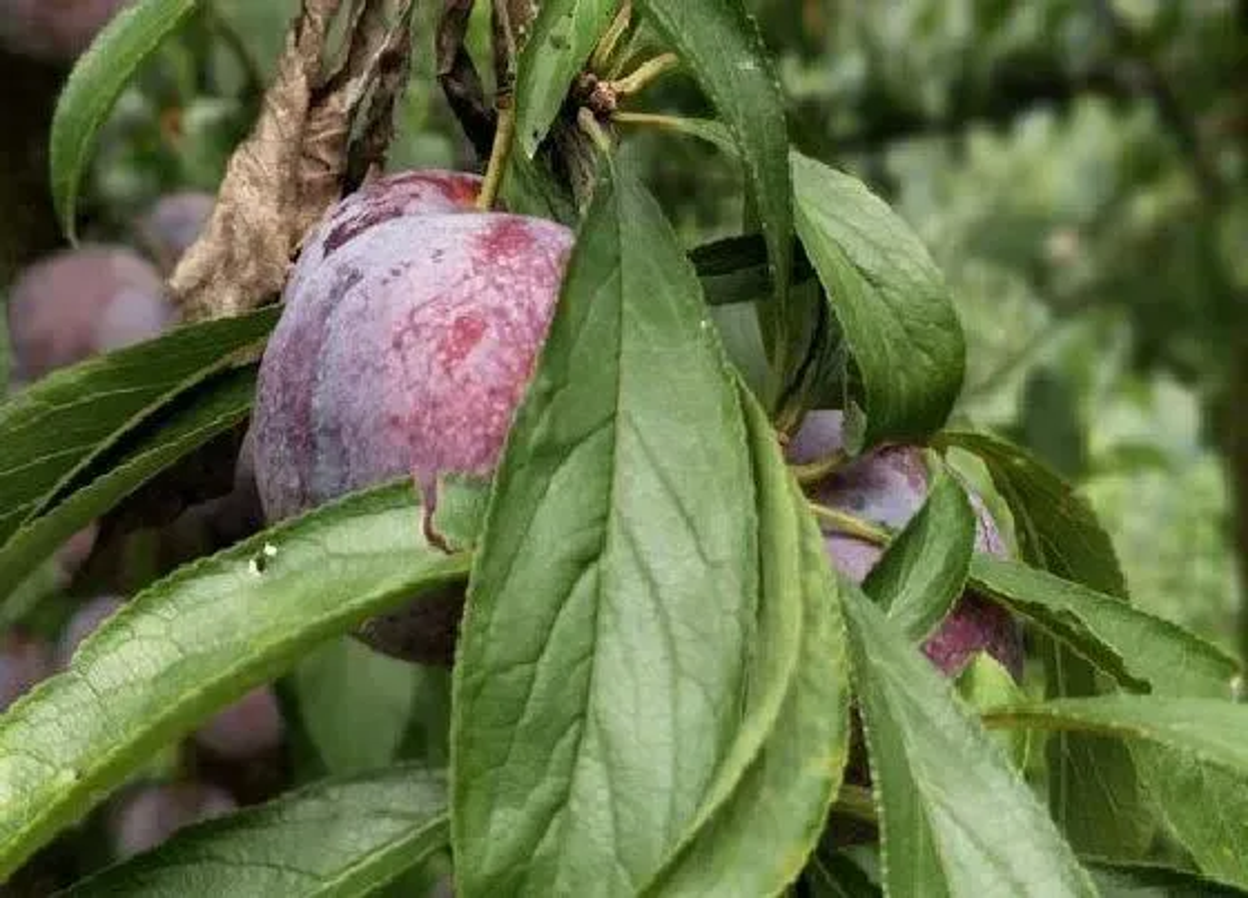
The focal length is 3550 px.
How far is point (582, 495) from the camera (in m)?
0.357
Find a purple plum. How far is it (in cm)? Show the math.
Position in the image: (404, 359)
Opposite edges: (364, 640), (453, 172)
Apparent size = sqrt((453 - 364)^2 + (640 - 172)^2) = 476 px
Physical size: about 5.1 cm
Depth = focal length * physical size / apparent size = 3550 * 5.1 / 476 = 38.0 cm
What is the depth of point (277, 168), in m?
0.437
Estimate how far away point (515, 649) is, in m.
0.346
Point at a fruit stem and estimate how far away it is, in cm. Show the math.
Position in the image: (498, 154)
Opposite edges: (486, 210), (509, 94)
Apparent size = sqrt((509 - 486)^2 + (210 - 94)^2) = 118 px
Physical size: about 1.4 cm
Depth = focal length * physical size / apparent size = 3550 * 1.4 / 118 = 42.1 cm
